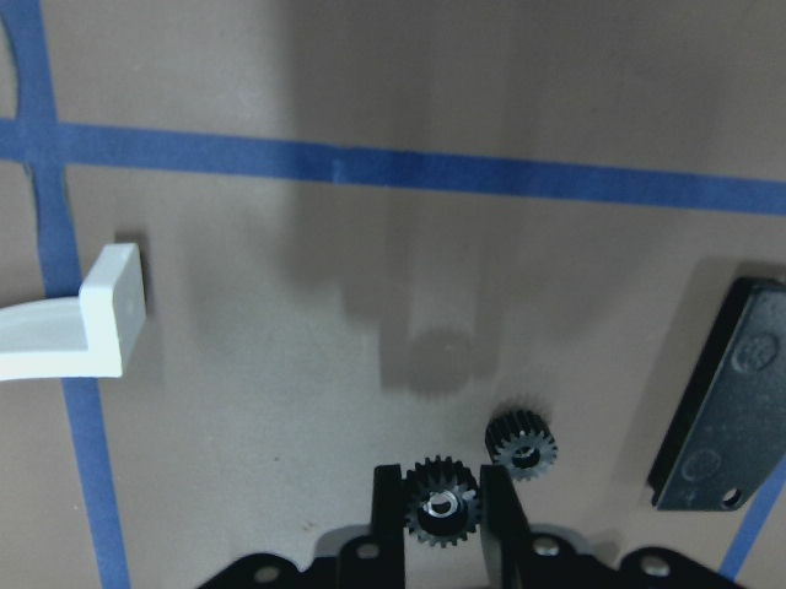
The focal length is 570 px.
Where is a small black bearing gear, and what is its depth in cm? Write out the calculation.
Position in the image: (440, 490)
Edges: (440, 458), (444, 546)
Size in pixels = sqrt((444 - 440)^2 + (546 - 458)^2) = 88 px
Actual size ≈ 2.3 cm
Depth = focal length * actual size / size in pixels = 570 * 2.3 / 88 = 14.9 cm
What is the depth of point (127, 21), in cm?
12.7
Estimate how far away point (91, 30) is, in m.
0.13
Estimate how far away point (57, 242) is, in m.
0.15
